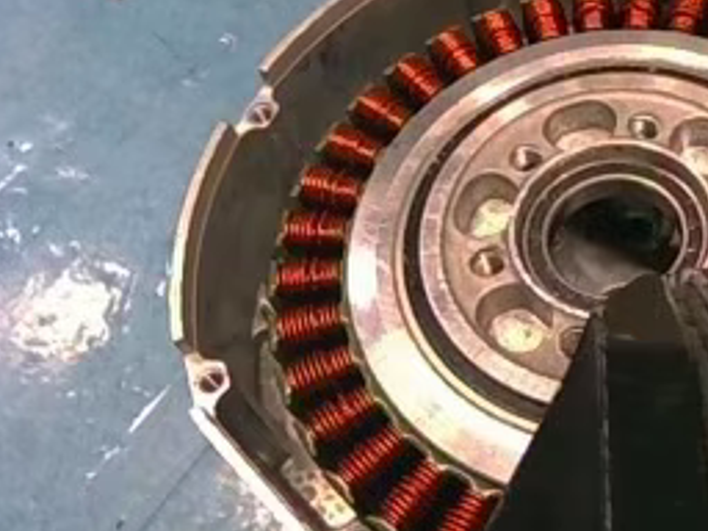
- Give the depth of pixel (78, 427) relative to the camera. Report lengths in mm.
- 163 mm or so.
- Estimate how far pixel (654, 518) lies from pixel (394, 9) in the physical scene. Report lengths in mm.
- Close to 91 mm.
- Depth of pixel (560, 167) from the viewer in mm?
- About 125 mm from the camera.
